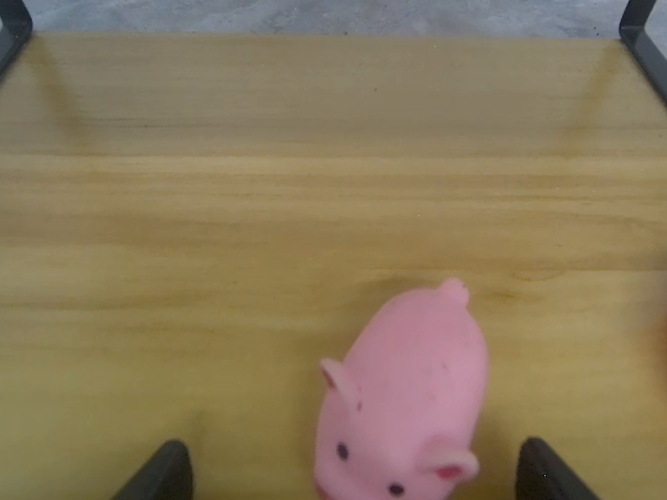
- three-part fingertip move to the bottom board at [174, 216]: Left by 56 mm, then up by 20 mm, then forward by 66 mm
- the small pink pig at [411, 377] left or right of hand: Right
